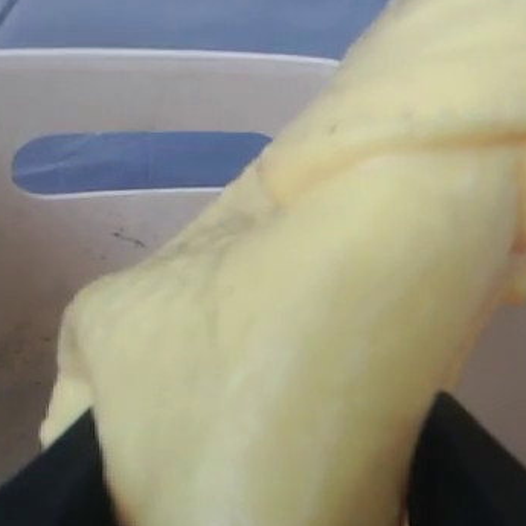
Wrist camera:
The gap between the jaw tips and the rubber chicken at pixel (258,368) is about 4.5 centimeters.
